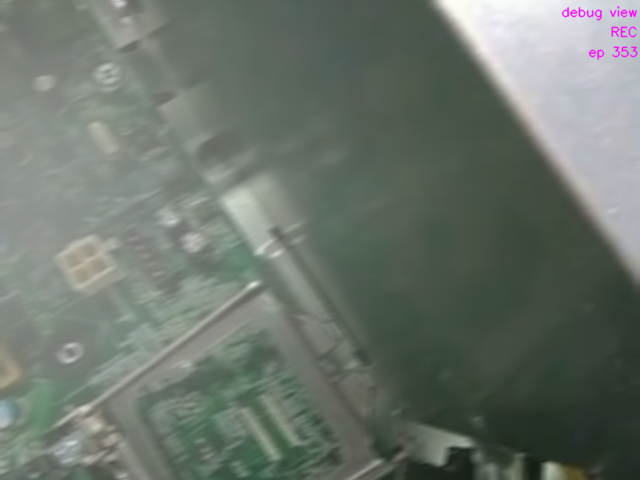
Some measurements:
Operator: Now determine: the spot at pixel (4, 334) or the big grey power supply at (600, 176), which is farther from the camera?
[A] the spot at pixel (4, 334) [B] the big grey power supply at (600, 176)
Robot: [A] the spot at pixel (4, 334)
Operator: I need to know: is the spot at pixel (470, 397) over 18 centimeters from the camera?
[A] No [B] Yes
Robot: [A] No
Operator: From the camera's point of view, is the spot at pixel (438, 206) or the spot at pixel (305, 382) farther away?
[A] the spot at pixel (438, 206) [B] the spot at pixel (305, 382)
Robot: [B] the spot at pixel (305, 382)
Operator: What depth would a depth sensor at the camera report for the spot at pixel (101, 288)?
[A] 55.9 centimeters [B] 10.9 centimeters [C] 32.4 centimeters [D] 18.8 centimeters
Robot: [D] 18.8 centimeters
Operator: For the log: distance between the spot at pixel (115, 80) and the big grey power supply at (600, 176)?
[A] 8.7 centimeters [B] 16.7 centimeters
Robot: [B] 16.7 centimeters
